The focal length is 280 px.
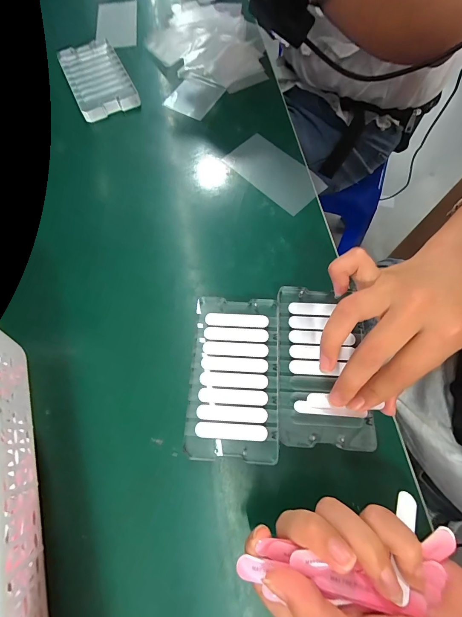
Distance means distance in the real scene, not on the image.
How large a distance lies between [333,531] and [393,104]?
2.017 feet

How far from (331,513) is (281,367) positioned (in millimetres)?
95

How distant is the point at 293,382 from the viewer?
8.46 inches

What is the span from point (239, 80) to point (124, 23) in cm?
22.0

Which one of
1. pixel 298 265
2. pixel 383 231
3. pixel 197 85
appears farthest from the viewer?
pixel 383 231

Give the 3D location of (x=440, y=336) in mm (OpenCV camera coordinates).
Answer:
(123, 16, 165)

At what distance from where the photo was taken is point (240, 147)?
0.314 metres

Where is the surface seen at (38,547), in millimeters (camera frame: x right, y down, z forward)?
(-124, 154, 181)

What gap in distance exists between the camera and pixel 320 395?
210mm

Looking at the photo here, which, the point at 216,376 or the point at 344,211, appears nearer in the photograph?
the point at 216,376

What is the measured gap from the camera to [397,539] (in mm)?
139

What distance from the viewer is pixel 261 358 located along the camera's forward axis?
0.222 meters

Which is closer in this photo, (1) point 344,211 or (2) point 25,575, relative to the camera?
(2) point 25,575

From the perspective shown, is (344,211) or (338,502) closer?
(338,502)

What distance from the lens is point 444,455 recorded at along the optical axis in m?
0.279

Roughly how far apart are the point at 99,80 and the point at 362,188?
1.828ft

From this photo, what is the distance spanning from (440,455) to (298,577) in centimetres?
23.1

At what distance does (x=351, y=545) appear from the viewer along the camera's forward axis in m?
0.139

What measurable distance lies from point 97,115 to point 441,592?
47.7 cm

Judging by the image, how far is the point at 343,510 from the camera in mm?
154

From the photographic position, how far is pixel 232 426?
0.206 metres

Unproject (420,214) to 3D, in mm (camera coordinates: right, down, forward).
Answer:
(699, -347, 1038)

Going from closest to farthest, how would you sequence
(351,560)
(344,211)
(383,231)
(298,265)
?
(351,560) < (298,265) < (344,211) < (383,231)
